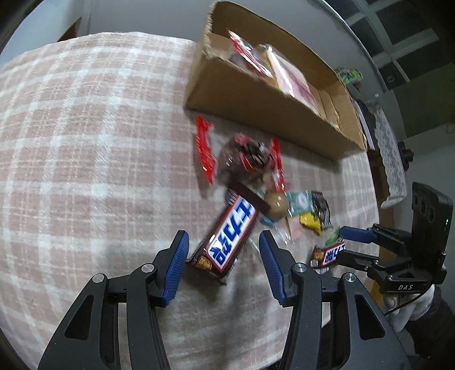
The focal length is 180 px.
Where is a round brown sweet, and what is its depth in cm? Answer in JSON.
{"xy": [278, 203], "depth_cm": 15.2}
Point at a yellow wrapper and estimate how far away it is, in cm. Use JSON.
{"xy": [308, 219], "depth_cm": 17.8}
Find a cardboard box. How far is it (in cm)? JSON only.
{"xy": [220, 89], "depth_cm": 11.6}
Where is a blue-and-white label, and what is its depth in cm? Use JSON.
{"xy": [226, 239], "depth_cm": 11.6}
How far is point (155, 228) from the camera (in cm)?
11.6
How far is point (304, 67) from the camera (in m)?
0.229
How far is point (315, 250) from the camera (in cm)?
17.1
